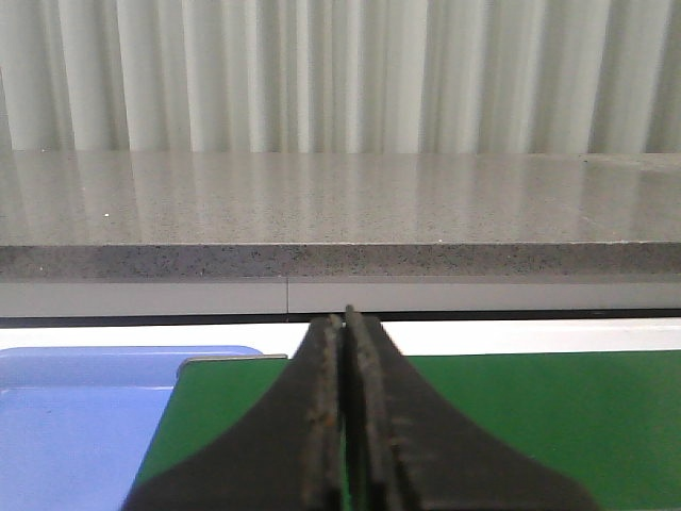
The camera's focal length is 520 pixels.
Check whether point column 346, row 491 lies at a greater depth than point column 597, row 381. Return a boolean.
False
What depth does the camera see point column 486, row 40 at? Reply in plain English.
Approximately 1.034 meters.
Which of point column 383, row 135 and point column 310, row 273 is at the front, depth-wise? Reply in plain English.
Point column 310, row 273, it seems.
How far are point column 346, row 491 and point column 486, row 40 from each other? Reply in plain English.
The distance is about 1.060 meters.
